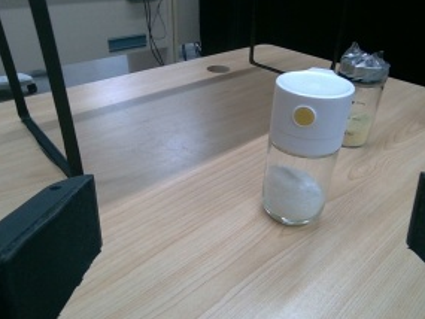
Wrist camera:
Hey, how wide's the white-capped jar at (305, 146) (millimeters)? The white-capped jar at (305, 146): about 63 mm.
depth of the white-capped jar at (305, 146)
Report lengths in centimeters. The white-capped jar at (305, 146) sits about 29.1 cm away.
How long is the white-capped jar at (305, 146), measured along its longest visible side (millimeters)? Looks like 159 mm.
